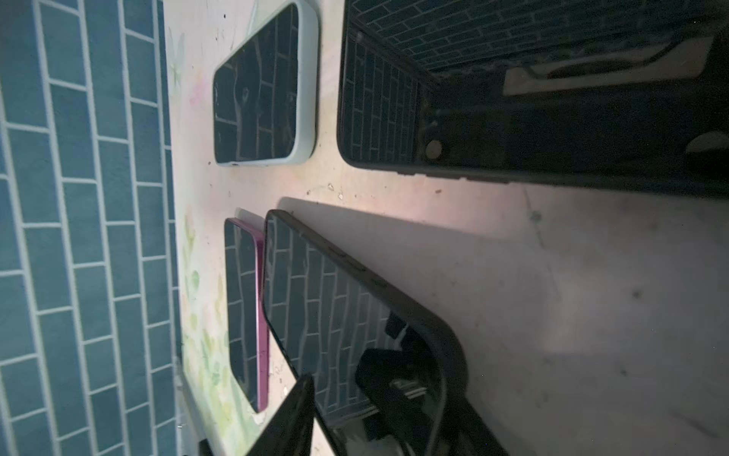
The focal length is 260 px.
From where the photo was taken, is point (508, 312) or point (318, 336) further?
point (318, 336)

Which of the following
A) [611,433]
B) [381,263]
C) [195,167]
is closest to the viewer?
[611,433]

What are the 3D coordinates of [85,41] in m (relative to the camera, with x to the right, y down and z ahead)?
(-0.409, -0.265, 0.369)

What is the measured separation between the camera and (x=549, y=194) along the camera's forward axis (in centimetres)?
6.8

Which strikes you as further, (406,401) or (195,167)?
(195,167)

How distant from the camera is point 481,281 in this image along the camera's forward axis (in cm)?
8.3

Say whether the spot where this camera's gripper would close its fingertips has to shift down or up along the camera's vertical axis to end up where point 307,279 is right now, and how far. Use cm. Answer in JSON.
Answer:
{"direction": "up", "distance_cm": 3.1}

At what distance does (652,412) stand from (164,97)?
62.7 centimetres

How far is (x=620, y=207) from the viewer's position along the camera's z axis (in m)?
0.059

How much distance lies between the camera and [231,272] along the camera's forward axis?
0.221 meters

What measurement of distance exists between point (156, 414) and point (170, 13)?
2.200 feet

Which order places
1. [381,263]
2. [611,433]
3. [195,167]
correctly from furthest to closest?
[195,167] → [381,263] → [611,433]

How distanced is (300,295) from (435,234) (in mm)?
79

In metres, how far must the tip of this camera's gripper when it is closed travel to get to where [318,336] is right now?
0.036

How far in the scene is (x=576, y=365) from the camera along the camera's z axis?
0.067 meters

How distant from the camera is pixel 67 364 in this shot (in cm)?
41.8

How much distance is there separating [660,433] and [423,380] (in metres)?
0.053

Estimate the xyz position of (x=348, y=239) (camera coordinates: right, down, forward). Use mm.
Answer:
(-11, 1, 126)

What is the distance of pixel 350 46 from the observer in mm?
99

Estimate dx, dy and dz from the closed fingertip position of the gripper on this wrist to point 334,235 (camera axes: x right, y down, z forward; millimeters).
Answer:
(-18, -52, 40)

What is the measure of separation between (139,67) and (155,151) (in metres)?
0.120

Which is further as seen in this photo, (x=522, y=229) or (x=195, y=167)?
(x=195, y=167)

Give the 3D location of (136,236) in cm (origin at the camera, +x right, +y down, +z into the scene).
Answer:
(-41.2, -0.3, 45.1)

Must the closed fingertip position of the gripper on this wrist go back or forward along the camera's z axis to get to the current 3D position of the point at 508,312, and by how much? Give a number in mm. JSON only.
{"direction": "back", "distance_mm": 17}

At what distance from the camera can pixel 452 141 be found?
0.079 m

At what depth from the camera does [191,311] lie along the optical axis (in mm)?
404

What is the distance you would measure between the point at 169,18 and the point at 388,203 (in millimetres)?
461
